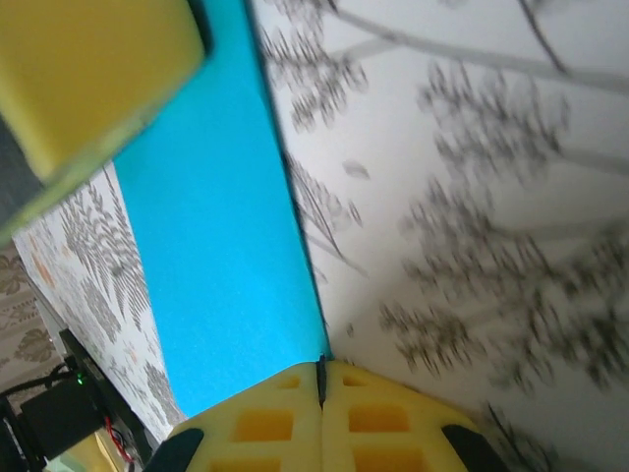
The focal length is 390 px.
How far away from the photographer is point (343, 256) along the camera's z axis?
0.248ft

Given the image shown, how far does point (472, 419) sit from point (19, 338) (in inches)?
30.04

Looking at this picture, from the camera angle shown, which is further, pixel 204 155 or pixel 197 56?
pixel 204 155

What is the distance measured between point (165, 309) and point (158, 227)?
0.041 metres

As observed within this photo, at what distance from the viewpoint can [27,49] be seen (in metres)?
0.056

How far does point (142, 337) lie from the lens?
0.697 feet

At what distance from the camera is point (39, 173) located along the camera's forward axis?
61 mm

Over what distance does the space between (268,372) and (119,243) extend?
10.6 centimetres

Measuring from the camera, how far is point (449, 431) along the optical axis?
0.198 ft

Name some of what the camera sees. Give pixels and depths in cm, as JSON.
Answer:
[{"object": "paper", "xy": [211, 256], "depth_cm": 11.2}]

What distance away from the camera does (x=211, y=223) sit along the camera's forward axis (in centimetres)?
10.5

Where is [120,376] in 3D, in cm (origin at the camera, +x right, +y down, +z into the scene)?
(-16.3, 11.6, 31.4)

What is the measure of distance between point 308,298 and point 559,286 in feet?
0.168

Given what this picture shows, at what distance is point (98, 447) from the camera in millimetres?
703

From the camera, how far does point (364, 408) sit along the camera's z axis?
0.231ft

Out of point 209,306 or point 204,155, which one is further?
point 209,306

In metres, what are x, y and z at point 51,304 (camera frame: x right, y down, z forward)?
(-0.334, 0.086, 0.477)
